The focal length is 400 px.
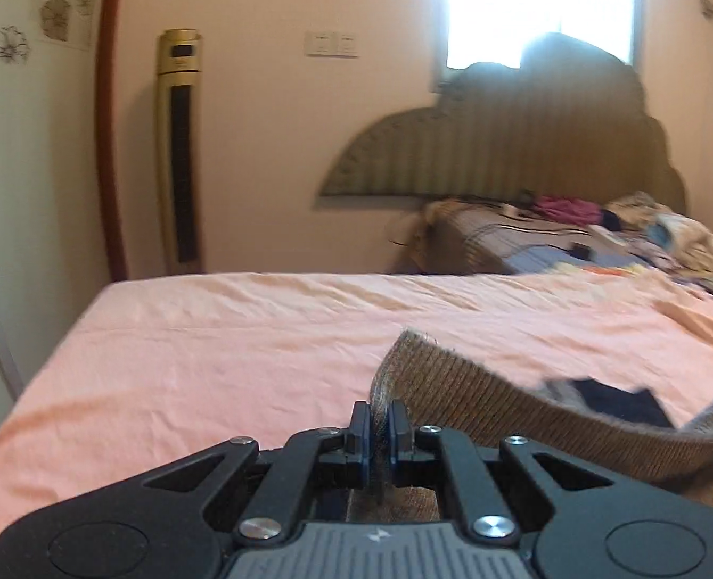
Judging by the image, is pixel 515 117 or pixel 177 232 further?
pixel 515 117

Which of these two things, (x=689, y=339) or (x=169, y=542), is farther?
(x=689, y=339)

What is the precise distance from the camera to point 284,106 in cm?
118.1

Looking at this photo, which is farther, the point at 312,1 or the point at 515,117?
the point at 515,117

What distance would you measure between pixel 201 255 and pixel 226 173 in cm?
29.5

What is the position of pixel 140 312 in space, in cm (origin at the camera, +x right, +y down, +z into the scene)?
(-30.7, 2.8, 50.5)

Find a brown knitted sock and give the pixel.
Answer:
(516, 414)

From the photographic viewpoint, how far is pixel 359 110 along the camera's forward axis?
1.241 metres

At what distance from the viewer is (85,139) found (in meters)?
0.982

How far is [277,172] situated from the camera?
126.2 cm

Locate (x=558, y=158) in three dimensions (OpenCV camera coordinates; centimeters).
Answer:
(81.8, -55.2, 141.9)

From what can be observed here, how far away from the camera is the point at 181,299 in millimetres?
547

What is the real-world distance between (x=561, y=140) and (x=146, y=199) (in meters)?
1.583

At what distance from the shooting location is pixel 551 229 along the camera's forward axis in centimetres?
117.1

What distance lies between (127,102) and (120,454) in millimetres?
1219

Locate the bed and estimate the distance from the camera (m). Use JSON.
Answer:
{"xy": [223, 344], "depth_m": 0.452}

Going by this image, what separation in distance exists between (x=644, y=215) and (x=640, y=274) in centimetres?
94.1

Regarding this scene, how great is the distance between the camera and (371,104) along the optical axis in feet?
4.075

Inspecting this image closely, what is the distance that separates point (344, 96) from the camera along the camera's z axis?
1212 mm
